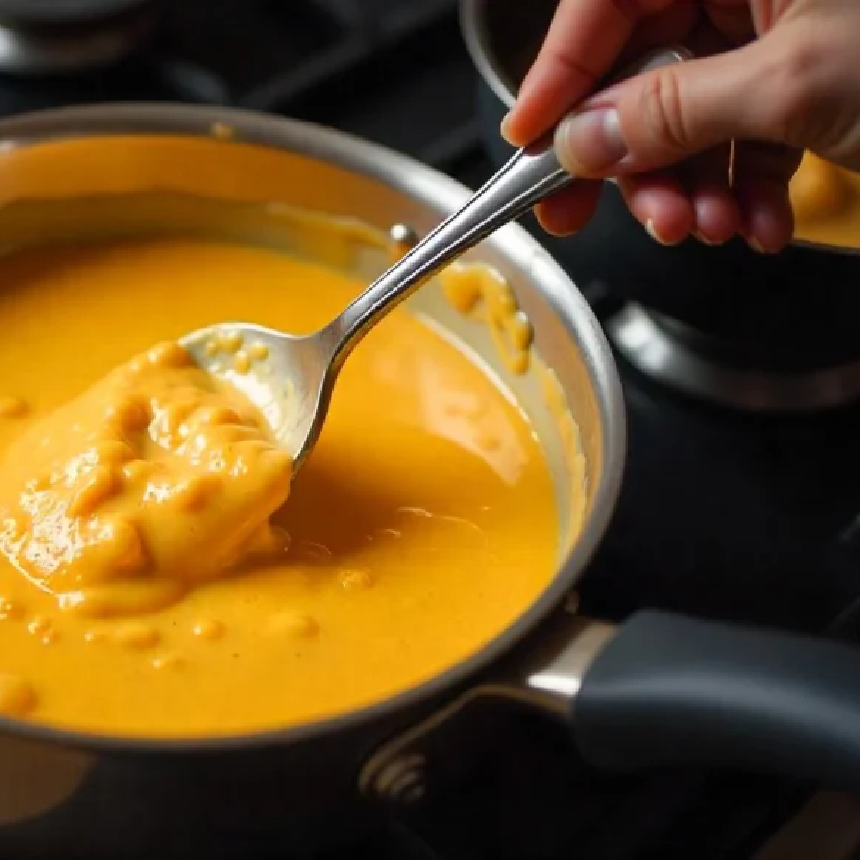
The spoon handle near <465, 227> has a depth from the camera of 47.5 cm.
